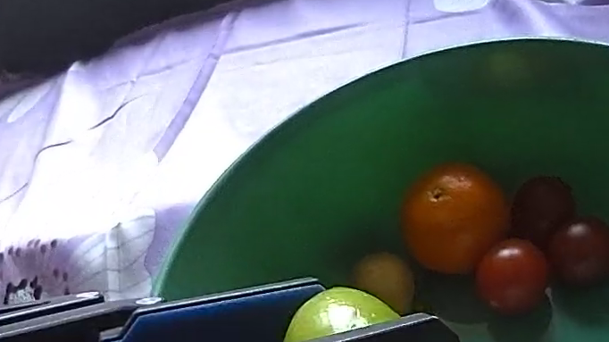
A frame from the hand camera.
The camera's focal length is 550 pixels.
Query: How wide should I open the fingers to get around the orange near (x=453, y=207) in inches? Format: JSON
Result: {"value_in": 1.6}
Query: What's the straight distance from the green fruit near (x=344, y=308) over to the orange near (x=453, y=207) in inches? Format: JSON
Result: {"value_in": 3.7}
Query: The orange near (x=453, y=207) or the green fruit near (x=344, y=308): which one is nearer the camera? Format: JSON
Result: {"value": "green fruit"}
